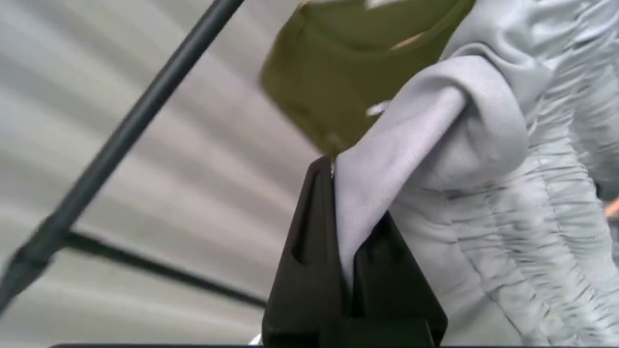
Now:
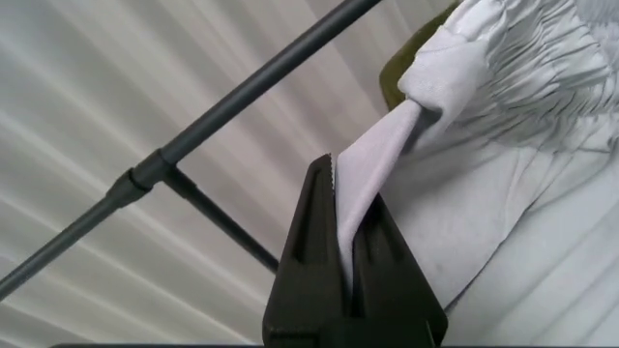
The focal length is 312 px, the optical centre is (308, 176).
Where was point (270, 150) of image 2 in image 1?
[181, 173]
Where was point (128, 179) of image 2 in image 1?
[19, 261]
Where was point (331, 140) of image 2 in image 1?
[240, 146]
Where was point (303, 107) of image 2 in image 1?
[201, 123]
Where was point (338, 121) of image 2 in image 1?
[241, 126]
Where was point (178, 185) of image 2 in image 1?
[82, 245]
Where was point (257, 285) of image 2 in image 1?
[214, 309]
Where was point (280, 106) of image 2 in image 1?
[178, 128]
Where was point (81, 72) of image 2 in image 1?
out of view
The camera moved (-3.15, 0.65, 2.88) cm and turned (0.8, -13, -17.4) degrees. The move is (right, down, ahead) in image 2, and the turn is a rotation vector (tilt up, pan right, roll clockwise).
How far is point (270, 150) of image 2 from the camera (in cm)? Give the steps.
Same point in image 1: (181, 173)
Lens distortion: small
Corrected for the turn = (181, 173) rotated by (-0.8, 13, 17.4) degrees = (262, 152)
Disparity in x = 262 - 270 = -8 px, too small to triangulate
Depth ~ 103.0 cm
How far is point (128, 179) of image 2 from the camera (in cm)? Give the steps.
Same point in image 1: (19, 261)
Lens distortion: too large to triangulate
Depth ~ 35.7 cm
